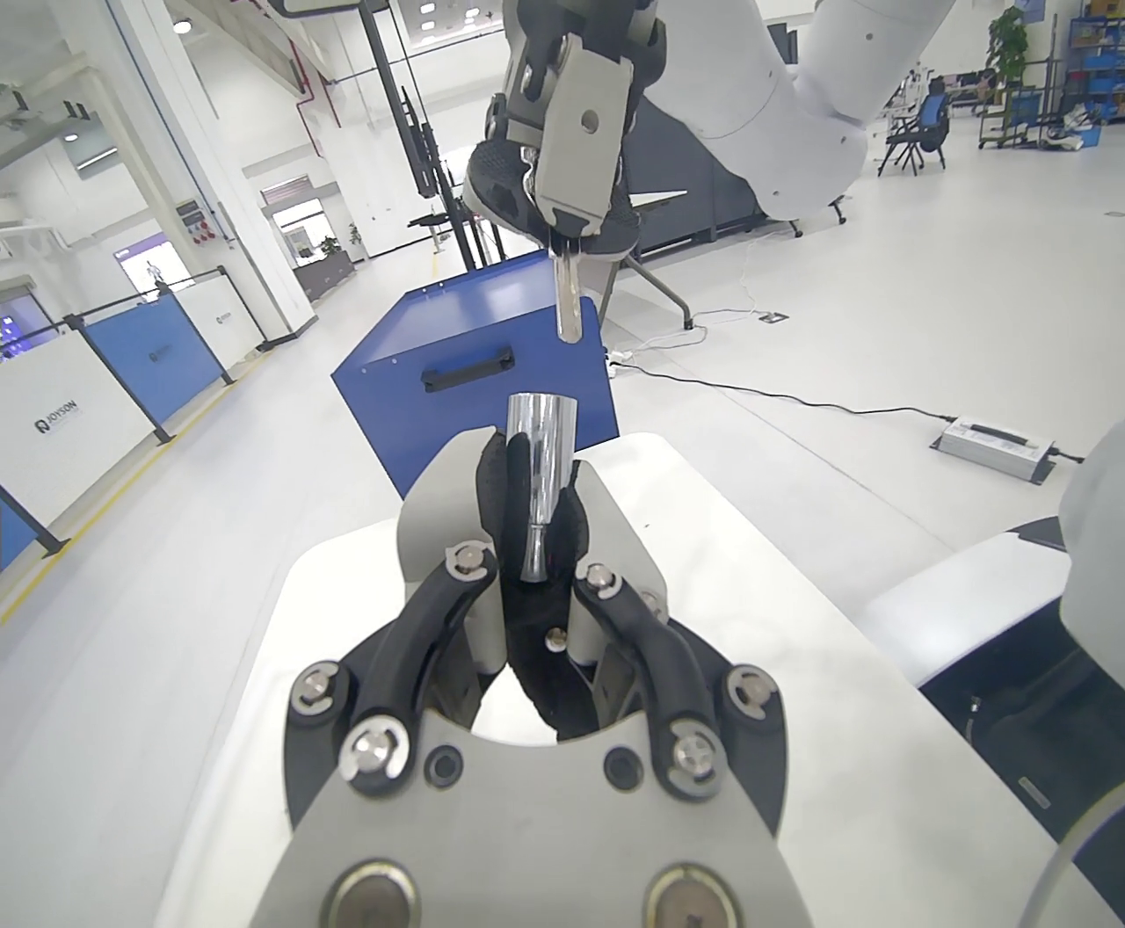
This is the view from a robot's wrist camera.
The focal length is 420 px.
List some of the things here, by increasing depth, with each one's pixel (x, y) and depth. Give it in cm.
1. blue metal box: [446, 360]; 62.7 cm
2. blue barrier panel: [153, 347]; 371.9 cm
3. black office chair: [929, 130]; 379.4 cm
4. white barrier panel: [214, 307]; 478.4 cm

